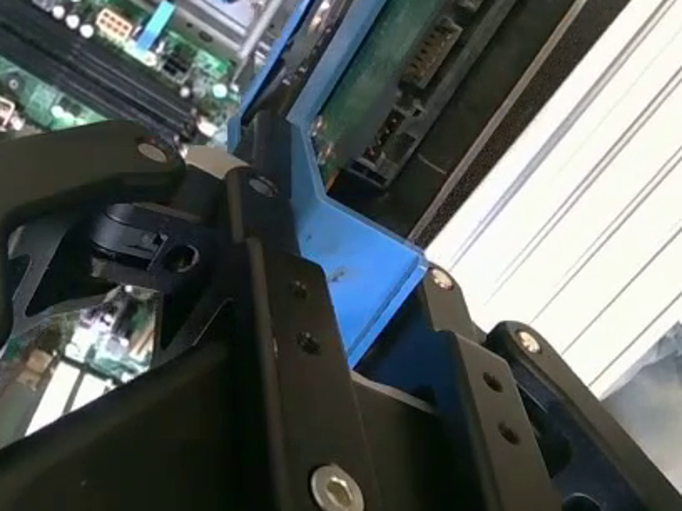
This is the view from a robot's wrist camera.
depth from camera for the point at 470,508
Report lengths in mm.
79 mm.
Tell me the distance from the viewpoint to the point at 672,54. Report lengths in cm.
42.0 cm.
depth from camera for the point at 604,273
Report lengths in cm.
49.6 cm.
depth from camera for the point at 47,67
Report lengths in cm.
36.5 cm.
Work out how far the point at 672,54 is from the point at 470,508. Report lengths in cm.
42.2 cm.
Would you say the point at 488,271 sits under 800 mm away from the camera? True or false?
True.
